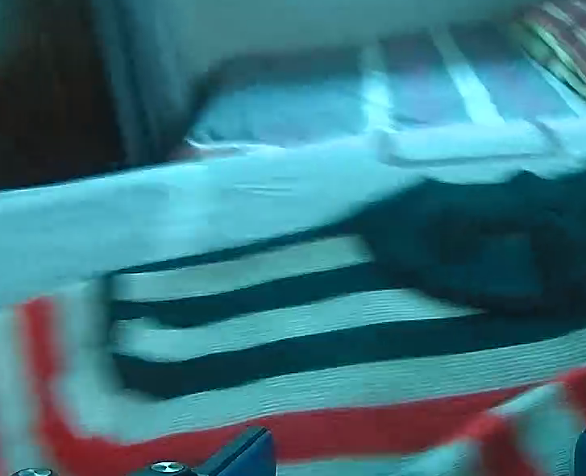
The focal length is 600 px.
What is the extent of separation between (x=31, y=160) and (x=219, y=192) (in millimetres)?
1811

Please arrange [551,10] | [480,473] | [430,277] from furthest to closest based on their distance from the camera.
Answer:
[551,10] → [430,277] → [480,473]

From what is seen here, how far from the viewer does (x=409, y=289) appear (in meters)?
0.235

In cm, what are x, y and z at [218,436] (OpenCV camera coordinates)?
(-2.6, 6.4, 19.1)

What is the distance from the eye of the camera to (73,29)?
1710mm

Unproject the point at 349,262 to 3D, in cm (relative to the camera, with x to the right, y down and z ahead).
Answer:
(2.4, 1.0, 25.8)

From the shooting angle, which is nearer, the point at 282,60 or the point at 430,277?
the point at 430,277

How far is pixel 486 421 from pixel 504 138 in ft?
0.700

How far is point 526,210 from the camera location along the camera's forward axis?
0.863 feet

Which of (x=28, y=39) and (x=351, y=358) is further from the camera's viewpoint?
(x=28, y=39)

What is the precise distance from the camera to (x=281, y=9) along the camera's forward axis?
5.509 ft

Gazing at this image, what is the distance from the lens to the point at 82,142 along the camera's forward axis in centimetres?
187.6

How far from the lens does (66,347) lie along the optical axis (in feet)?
0.776

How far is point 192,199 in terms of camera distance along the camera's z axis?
1.102 ft

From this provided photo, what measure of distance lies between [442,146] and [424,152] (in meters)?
0.012

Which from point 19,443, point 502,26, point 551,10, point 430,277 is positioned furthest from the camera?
point 502,26

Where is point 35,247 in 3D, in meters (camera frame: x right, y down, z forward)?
(-0.151, 0.002, 0.327)

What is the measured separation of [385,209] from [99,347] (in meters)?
0.145

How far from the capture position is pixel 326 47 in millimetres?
1688

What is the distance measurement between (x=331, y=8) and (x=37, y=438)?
165.8cm

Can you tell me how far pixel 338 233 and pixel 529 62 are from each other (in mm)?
1254

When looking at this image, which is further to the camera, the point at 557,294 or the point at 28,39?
the point at 28,39

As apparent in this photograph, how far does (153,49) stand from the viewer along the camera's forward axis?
1.629m
